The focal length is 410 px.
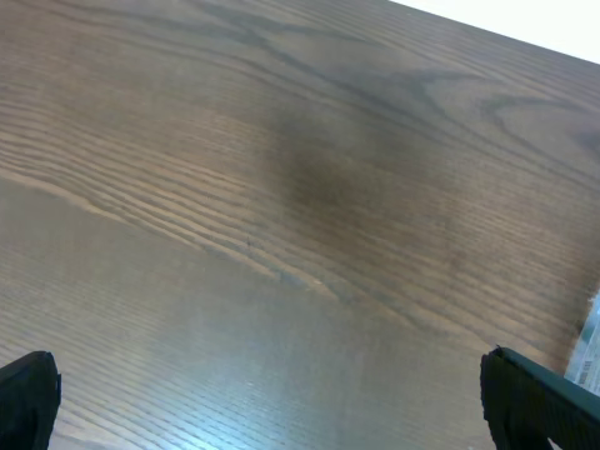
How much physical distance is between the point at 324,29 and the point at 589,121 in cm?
30.9

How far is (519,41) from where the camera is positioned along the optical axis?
0.472m

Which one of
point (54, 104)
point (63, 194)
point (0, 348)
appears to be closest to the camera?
point (0, 348)

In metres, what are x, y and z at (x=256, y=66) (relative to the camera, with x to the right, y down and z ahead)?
(-0.048, -0.177, 0.452)

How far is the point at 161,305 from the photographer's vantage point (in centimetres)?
37.7

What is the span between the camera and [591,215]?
1.372 feet

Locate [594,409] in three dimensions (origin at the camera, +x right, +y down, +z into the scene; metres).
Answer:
(0.045, 0.028, 0.063)

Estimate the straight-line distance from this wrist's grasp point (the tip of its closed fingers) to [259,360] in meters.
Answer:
0.288

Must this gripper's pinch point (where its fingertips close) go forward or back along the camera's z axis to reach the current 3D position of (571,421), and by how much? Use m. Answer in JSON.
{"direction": "back", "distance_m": 0.033}

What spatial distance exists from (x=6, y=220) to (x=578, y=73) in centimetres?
63.3

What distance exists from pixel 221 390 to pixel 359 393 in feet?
0.403

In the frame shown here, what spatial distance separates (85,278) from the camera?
1.249 ft

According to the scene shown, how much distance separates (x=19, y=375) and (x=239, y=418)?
0.311m

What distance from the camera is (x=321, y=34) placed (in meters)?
0.466

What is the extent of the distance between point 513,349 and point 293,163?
27.5cm

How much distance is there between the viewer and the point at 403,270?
0.395 m

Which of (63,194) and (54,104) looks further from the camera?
(54,104)

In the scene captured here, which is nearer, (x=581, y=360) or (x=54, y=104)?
(x=581, y=360)

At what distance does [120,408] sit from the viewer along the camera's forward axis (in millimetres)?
351

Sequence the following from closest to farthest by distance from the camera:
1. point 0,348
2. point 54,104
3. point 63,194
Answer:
point 0,348 → point 63,194 → point 54,104

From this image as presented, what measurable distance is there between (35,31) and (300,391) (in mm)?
490

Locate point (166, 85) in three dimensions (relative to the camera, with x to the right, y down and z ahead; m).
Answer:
(-0.147, -0.153, 0.441)

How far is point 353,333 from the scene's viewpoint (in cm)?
37.7

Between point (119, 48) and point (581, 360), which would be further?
point (119, 48)

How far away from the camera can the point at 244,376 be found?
363 mm

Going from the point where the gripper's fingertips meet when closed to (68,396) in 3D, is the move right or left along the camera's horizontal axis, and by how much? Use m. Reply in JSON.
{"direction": "left", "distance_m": 0.048}

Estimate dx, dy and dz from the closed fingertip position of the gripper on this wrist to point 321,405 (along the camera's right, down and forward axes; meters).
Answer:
(0.023, 0.126, 0.264)
